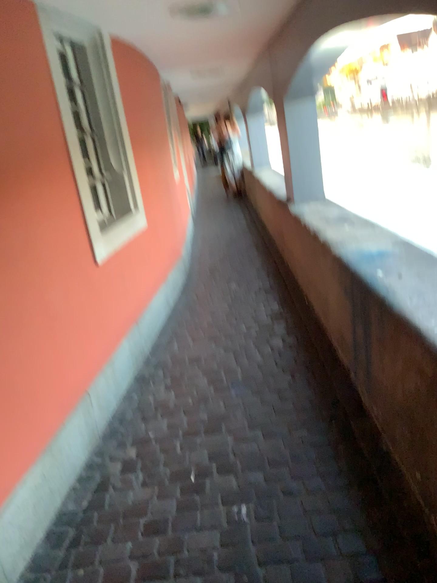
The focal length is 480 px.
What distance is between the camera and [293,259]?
386 centimetres

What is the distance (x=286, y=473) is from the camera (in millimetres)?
1914

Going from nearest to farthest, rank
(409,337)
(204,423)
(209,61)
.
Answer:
1. (409,337)
2. (204,423)
3. (209,61)

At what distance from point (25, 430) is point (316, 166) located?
335 centimetres

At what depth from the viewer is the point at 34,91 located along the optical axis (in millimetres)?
2094

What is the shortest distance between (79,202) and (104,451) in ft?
4.01

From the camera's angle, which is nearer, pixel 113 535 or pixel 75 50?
pixel 113 535

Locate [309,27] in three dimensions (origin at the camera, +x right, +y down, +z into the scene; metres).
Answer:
(0.48, -1.34, 2.52)

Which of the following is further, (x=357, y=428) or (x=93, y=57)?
(x=93, y=57)

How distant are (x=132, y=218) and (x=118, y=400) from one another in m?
1.23

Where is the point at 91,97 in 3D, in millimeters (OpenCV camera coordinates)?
(-805, -1191, 3074)

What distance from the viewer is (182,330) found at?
3475 mm

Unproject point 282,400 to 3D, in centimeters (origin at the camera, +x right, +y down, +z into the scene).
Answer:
(32, 58, 242)

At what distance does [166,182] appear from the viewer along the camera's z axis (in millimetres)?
4406

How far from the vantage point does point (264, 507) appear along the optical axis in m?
1.77

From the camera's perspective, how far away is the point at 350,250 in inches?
99.3

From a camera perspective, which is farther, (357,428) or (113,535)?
(357,428)

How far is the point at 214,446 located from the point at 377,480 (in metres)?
0.71

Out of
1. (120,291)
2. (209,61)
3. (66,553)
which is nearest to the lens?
(66,553)

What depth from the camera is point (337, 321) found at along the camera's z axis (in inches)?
106

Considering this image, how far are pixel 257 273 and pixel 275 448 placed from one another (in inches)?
101

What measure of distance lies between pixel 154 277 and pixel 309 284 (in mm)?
1194

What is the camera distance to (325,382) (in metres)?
2.51
